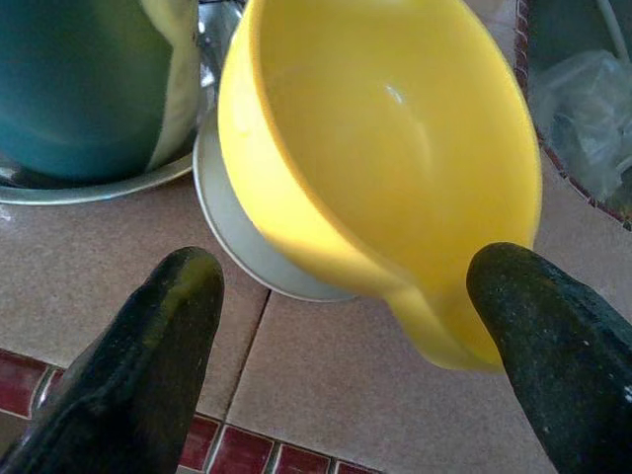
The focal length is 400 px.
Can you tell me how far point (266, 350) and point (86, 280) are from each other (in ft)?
0.229

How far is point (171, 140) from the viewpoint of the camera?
0.148 metres

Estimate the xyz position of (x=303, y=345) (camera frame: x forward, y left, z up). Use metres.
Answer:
(0.155, 0.006, -0.043)

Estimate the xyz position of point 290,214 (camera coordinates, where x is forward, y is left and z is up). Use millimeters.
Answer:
(91, 6, 5)

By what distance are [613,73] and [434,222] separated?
429 millimetres

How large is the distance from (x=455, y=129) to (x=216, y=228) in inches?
4.03

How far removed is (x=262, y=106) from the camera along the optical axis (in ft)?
0.264

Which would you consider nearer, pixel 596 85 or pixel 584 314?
pixel 584 314

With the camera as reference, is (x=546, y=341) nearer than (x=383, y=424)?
Yes

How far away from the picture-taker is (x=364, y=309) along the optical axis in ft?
0.546

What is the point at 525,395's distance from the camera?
7.6 centimetres

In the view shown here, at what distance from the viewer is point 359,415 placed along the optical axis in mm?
150

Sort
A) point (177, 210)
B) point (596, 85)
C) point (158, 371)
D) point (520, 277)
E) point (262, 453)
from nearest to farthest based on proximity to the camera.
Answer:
point (158, 371) < point (520, 277) < point (262, 453) < point (177, 210) < point (596, 85)

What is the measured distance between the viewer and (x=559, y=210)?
0.220 metres

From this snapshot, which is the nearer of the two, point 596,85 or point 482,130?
point 482,130

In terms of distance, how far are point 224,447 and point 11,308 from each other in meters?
0.087

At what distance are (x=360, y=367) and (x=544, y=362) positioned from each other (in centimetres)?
9.3

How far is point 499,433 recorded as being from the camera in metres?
0.159

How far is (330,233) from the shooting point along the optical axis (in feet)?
0.283

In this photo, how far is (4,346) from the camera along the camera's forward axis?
13.1 cm

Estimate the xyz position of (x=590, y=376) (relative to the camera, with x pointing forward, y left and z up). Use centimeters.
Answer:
(6.2, -4.2, -2.2)

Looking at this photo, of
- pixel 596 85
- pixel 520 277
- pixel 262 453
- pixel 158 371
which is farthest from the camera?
pixel 596 85

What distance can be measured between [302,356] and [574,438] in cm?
10.1
